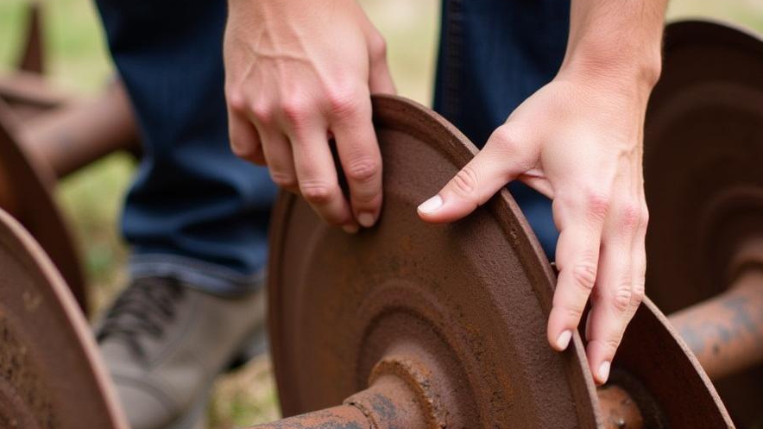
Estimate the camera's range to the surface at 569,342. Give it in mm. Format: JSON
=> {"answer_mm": 800}
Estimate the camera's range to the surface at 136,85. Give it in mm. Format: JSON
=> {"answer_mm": 1283}
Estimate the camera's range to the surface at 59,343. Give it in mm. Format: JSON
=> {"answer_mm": 739}
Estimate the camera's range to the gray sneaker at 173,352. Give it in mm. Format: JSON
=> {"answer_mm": 1270}
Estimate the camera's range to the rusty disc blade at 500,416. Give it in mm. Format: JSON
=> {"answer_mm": 853}
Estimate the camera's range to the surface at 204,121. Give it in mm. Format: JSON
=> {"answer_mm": 1313}
